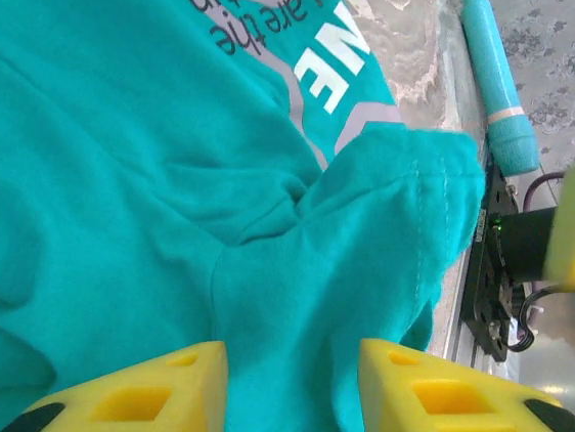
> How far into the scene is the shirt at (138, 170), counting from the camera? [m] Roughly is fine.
about 0.12 meters
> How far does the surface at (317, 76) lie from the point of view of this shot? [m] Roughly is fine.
about 0.22 meters
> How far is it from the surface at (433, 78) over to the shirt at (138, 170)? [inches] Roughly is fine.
about 12 inches
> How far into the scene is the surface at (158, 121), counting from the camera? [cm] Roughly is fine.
about 13 centimeters
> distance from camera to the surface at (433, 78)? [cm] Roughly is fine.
about 36 centimeters
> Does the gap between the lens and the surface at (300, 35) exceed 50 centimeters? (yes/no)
no
